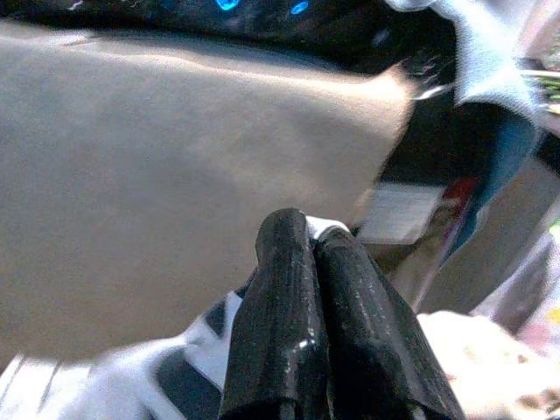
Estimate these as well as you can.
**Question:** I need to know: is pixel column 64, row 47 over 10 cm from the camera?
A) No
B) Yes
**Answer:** B

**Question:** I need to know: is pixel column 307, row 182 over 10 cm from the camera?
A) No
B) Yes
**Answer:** B

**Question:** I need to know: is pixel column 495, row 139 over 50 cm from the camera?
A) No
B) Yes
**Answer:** A

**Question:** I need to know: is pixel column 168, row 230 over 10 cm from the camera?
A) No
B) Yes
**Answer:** B

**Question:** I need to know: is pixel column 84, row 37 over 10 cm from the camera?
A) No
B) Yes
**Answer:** B

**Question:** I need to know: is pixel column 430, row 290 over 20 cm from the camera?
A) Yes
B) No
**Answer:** A

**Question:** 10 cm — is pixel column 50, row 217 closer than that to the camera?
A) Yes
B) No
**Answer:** B

